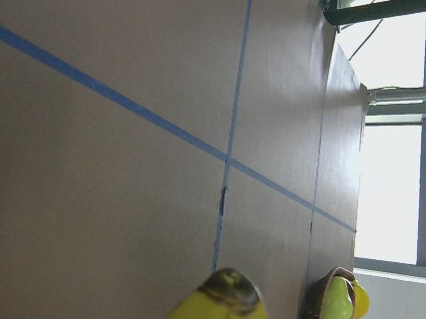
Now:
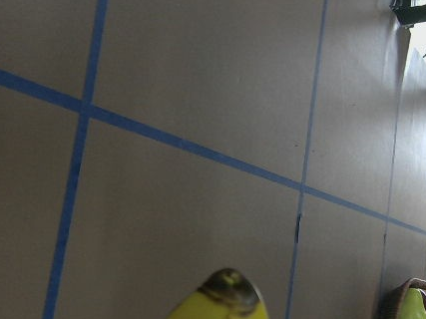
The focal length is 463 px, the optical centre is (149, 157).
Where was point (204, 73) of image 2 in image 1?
[120, 14]
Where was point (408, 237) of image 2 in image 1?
[334, 230]
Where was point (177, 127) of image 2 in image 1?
[88, 65]
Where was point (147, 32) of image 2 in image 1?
out of view
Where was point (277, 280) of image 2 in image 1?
[200, 253]
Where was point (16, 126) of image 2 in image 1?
out of view
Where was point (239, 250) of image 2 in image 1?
[159, 213]
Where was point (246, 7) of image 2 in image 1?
out of view
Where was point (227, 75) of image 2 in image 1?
[148, 23]
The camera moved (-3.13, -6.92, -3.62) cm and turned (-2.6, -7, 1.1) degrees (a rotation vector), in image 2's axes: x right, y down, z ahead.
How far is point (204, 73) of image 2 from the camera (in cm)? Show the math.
Same point in image 1: (120, 14)
Lens distortion: small
With the camera's turn undone = (120, 14) rotated by (2.6, 7, -1.1) degrees = (174, -9)
Parallax in y = -9 - 73 = -82 px
Pixels from centre = -9 - 157 = -166 px
Depth = (focal length * move down - pixels from centre * move ahead) / parallax = (463 * (-6.92) - (-166) * (-3.62)) / (-82) = (-3203.96 - 600.92) / (-82) = -3804.88 / (-82) = 46.4 cm
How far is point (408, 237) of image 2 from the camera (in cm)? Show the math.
Same point in image 1: (334, 230)
Lens distortion: small
With the camera's turn undone = (334, 230) rotated by (2.6, 7, -1.1) degrees = (403, 208)
Parallax in y = 208 - 237 = -29 px
Pixels from centre = 208 - 157 = 51 px
Depth = (focal length * move down - pixels from centre * move ahead) / parallax = (463 * (-6.92) - 51 * (-3.62)) / (-29) = (-3203.96 - (-184.62)) / (-29) = -3019.34 / (-29) = 104.1 cm
